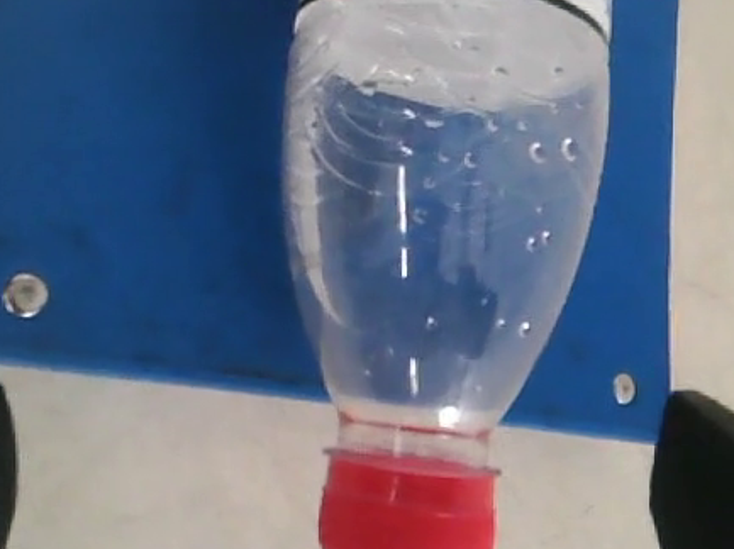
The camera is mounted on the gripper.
For the gripper to line up with the bottle at x=448, y=107, what vertical move in the tool frame is needed? No need to be exact.

A correction of 0.04 m up.

What is the remaining forward travel for the fingers to reach the bottle at x=448, y=107? No need to be exact.

Approximately 0.04 m.

Tell me the gap between the fingertips and the blue binder at x=112, y=171. No need to be exact.

Close to 0.08 m.

The bottle at x=448, y=107 is to the right of the end effector, true? Return a boolean.

True

